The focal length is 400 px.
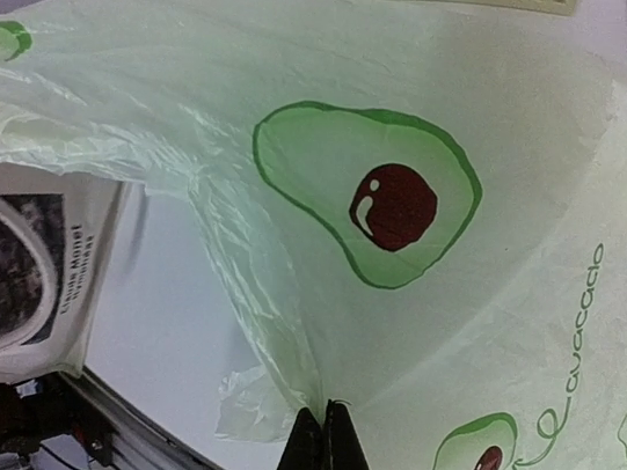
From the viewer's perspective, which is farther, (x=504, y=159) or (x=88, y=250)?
(x=88, y=250)

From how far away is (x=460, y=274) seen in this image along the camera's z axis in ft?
0.84

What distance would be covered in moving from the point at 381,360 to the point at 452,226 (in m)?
0.11

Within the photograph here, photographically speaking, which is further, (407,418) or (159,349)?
(159,349)

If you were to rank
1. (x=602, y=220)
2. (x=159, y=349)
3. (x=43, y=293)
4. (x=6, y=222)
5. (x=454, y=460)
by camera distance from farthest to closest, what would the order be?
(x=159, y=349)
(x=43, y=293)
(x=6, y=222)
(x=454, y=460)
(x=602, y=220)

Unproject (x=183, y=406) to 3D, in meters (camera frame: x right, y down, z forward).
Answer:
(-0.133, 0.176, 0.367)

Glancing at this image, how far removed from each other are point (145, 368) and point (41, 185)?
220 mm

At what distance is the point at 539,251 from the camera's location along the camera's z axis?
232 mm

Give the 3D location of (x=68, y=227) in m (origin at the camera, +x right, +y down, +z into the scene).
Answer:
(-0.248, -0.006, 0.352)

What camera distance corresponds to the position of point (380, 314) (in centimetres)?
27.5

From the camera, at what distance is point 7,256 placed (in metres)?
0.29

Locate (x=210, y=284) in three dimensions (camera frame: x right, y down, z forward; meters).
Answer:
(-0.094, 0.045, 0.353)

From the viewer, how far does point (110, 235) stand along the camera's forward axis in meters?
0.42

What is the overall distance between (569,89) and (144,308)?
0.43m

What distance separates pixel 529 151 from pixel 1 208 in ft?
1.39

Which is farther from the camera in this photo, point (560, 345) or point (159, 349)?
point (159, 349)

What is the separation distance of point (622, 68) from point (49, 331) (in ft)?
1.95

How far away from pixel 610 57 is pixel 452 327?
22.6 cm

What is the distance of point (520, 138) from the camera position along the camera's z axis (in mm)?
241

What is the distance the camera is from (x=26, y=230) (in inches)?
11.91

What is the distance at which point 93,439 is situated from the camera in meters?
0.41

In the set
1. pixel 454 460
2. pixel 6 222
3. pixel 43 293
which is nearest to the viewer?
pixel 454 460

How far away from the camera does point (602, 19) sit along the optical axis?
20.9 cm
